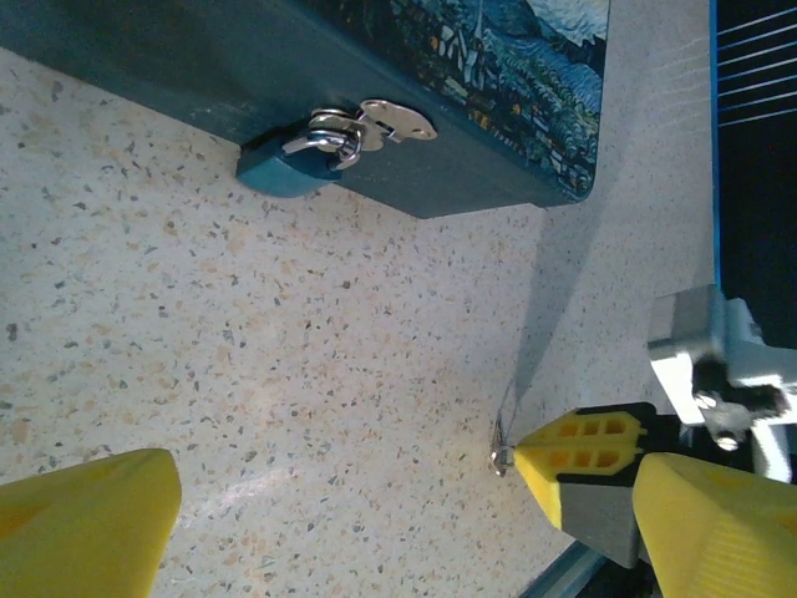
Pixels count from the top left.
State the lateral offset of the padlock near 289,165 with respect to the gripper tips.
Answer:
left 35 millimetres
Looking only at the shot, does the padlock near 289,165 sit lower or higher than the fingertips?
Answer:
higher
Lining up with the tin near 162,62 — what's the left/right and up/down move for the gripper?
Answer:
left 57 millimetres, up 71 millimetres
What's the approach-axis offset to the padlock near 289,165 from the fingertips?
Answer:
76 millimetres
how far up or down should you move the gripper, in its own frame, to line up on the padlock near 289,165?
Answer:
up 43 millimetres
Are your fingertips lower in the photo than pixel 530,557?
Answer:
no
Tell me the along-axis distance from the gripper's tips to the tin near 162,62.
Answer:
55 millimetres
